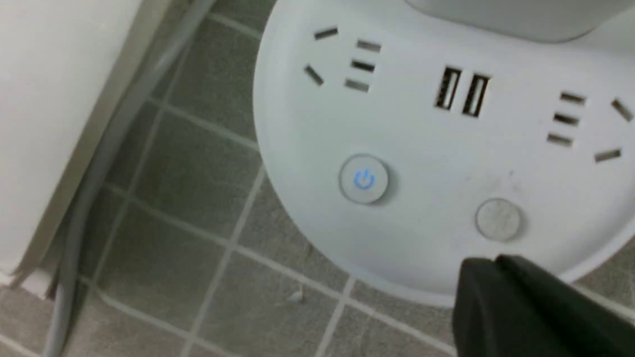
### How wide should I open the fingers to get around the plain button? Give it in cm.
1.4

